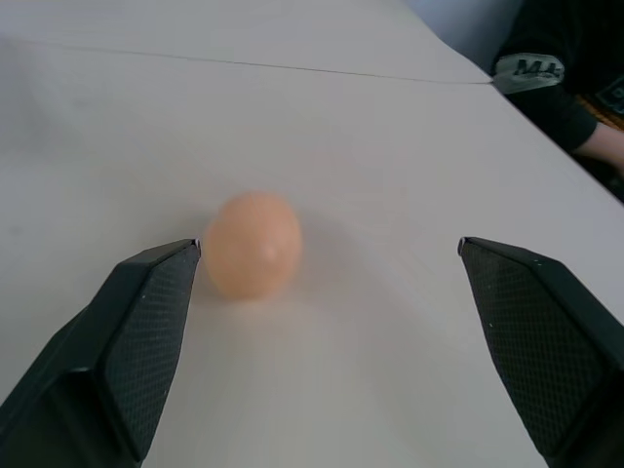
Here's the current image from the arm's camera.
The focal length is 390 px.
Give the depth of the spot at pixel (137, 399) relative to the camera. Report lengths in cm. 6.5 centimeters or so.
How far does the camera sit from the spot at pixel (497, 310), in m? Depth: 0.083 meters.
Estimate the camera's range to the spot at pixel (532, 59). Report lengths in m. Around 0.698 meters.
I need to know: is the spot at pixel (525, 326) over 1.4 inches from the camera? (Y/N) Y
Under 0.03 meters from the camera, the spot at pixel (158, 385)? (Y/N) N
